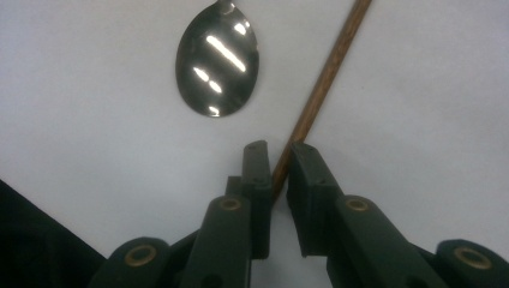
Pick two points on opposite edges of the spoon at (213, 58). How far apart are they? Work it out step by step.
Actual size ≈ 3.7 cm
Edges: (177, 58), (258, 58)
Apparent size = 258 − 177 = 81 px
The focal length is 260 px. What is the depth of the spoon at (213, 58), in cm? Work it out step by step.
Depth = focal length × actual size / apparent size = 260 × 3.7 / 81 = 11.9 cm
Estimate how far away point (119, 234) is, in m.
0.106
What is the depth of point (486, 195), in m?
0.112
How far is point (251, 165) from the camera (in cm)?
8.2
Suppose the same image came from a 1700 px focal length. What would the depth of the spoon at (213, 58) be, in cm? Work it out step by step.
Depth = focal length × actual size / apparent size = 1700 × 3.7 / 81 = 77.7 cm
